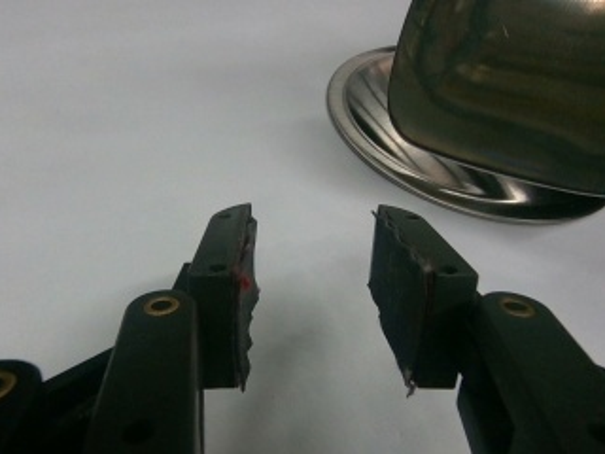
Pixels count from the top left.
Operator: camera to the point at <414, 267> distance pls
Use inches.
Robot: 3.0in
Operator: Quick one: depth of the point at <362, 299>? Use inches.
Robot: 5.5in
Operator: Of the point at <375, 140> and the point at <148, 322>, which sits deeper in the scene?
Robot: the point at <375, 140>
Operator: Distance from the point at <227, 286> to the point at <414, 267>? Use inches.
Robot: 1.4in
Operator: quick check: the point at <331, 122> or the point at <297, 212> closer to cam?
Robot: the point at <297, 212>
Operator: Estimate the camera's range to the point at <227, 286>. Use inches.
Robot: 2.7in
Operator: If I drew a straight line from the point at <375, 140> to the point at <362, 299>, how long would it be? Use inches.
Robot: 3.3in
